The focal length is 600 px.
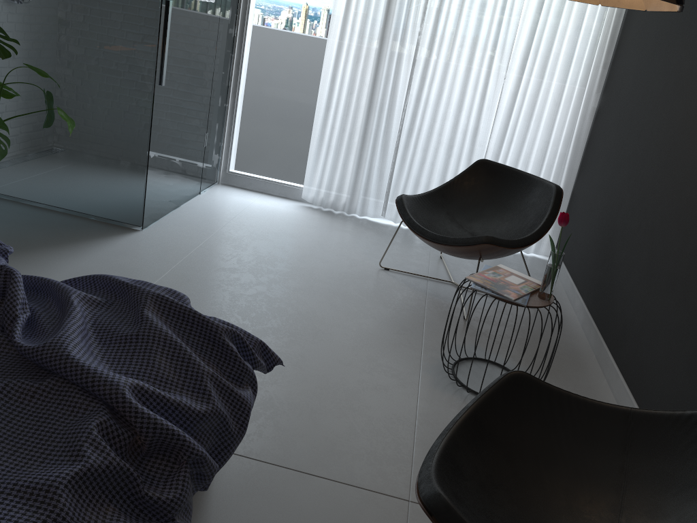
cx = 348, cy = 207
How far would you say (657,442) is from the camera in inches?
62.0

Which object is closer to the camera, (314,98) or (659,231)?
(659,231)

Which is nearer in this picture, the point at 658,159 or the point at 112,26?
the point at 658,159

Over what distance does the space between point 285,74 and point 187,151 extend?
0.96 metres

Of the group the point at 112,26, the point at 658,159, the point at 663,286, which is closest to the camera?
the point at 663,286

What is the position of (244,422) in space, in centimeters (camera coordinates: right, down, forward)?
(-23, 48, 135)

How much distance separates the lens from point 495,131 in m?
4.10

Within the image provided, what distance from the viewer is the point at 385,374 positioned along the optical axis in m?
2.46

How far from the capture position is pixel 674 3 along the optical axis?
1.89 meters

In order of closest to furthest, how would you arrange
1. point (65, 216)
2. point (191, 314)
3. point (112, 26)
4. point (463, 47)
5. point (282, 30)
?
1. point (191, 314)
2. point (112, 26)
3. point (65, 216)
4. point (463, 47)
5. point (282, 30)

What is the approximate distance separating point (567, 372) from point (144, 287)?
204cm

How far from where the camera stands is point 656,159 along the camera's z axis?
2762mm

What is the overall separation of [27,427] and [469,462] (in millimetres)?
1023

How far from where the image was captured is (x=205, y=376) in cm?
130

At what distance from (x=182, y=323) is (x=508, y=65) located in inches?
124

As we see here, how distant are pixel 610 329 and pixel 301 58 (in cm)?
269

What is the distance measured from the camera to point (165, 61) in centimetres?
323

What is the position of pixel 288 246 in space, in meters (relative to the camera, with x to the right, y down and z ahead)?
(-0.36, 0.23, 3.60)

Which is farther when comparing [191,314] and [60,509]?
[191,314]

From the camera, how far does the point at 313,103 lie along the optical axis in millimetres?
4357

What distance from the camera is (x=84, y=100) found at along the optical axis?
10.8 ft

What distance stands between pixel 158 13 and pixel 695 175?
8.52 ft

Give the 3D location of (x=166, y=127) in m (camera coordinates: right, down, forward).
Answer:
(-1.05, -0.46, 3.45)
